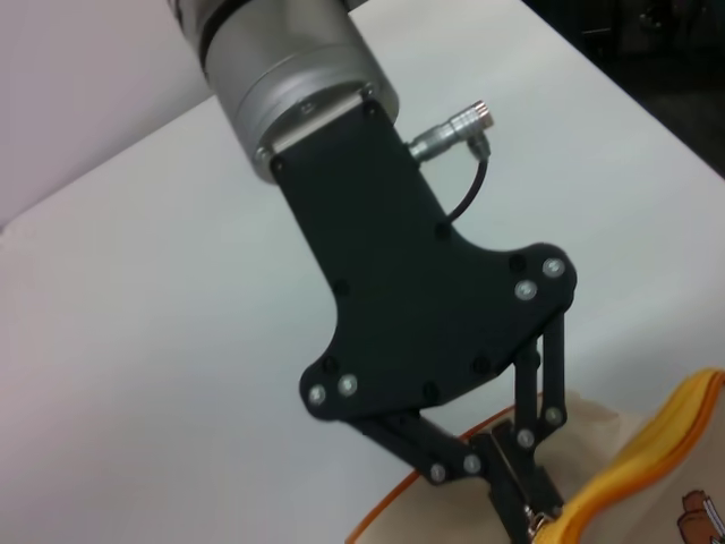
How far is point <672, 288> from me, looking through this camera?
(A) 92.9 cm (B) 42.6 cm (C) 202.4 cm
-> (B)
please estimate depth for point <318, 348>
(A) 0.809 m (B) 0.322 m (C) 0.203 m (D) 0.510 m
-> (D)
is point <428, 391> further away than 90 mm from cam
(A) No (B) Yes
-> (B)
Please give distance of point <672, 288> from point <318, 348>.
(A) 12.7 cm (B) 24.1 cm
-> (B)
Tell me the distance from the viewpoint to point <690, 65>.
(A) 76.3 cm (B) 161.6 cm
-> (B)
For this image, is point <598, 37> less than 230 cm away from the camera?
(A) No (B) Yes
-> (B)
